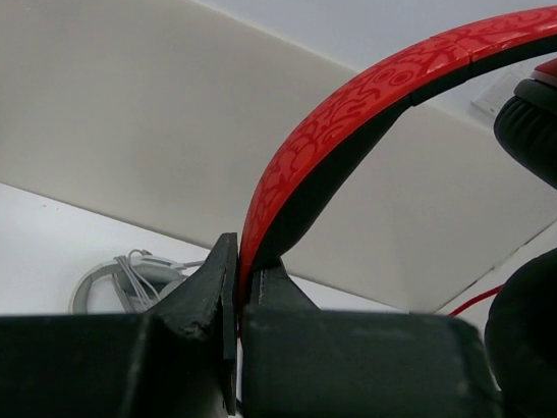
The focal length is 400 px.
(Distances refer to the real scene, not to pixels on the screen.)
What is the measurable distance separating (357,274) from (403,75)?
951mm

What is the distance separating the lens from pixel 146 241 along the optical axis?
2.782 ft

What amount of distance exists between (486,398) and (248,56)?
625mm

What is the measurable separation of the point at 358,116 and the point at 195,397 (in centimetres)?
6.7

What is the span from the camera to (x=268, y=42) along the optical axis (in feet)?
1.937

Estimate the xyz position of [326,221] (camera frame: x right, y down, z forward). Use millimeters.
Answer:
(103, 27, 869)

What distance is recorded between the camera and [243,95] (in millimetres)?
649

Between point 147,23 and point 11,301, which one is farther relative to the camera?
point 11,301

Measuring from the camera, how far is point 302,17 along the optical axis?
58.5cm

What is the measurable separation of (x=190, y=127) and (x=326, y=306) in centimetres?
55.3

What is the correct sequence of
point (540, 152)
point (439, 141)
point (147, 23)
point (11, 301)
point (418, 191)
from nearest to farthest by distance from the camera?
point (540, 152), point (147, 23), point (11, 301), point (439, 141), point (418, 191)

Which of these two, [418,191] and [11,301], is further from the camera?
[418,191]

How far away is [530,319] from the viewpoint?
15.8 centimetres

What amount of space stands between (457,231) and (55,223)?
33.34 inches

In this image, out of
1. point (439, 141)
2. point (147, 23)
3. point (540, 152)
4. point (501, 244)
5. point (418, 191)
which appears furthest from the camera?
point (501, 244)

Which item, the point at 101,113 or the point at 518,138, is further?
the point at 101,113

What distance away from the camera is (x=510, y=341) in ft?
0.521

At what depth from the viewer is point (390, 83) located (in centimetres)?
9.4

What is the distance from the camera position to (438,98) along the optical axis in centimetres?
68.6

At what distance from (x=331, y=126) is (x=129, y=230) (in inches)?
32.26

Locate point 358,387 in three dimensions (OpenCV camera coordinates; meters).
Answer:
(0.006, 0.014, 0.031)

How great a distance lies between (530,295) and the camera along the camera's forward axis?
0.164 meters

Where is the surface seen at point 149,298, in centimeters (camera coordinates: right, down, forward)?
(-21.9, 15.1, 67.1)
